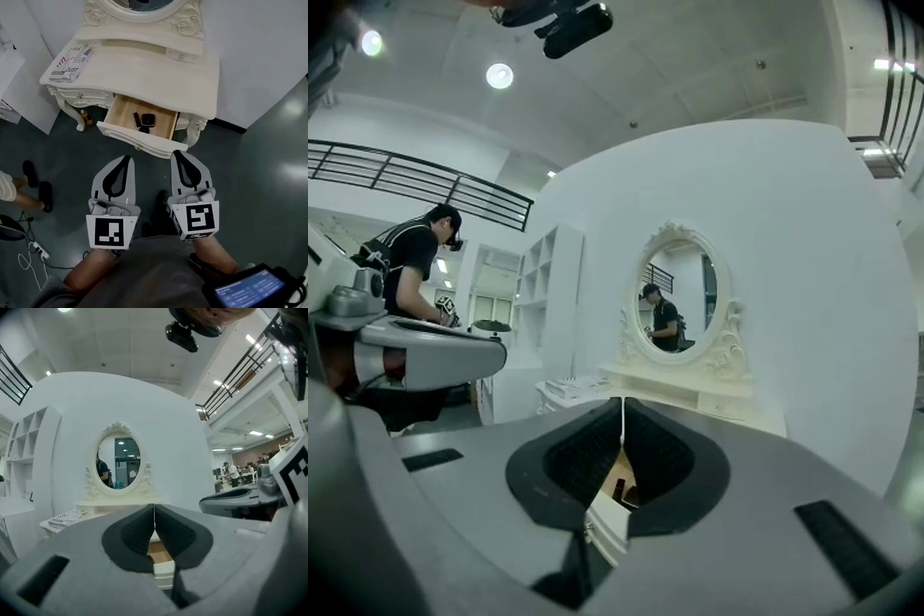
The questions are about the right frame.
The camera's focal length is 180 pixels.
> Distance of pixel (673, 390) from the lens?
a: 69 centimetres
b: 25 centimetres
c: 41 centimetres
d: 114 centimetres
a
> Distance of pixel (597, 147) from the lens?
a: 228 centimetres
b: 407 centimetres
b
> Distance of pixel (592, 149) from the lens?
a: 415 centimetres
b: 588 centimetres
a
